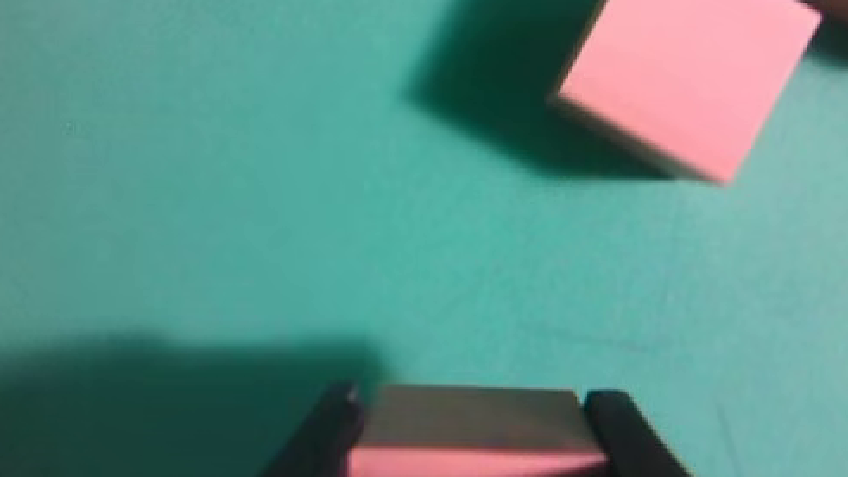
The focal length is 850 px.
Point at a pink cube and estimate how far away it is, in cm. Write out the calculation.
Pixel: (688, 57)
Opposite edges: (600, 12), (773, 106)
Apparent span = sqrt((773 - 600)^2 + (106 - 12)^2) = 197 px
Actual span: about 3.0 cm
Distance from the camera = focal length * actual span / apparent span = 850 * 3.0 / 197 = 12.9 cm
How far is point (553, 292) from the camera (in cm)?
16.0
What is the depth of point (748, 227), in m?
0.161
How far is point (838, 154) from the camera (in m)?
0.161
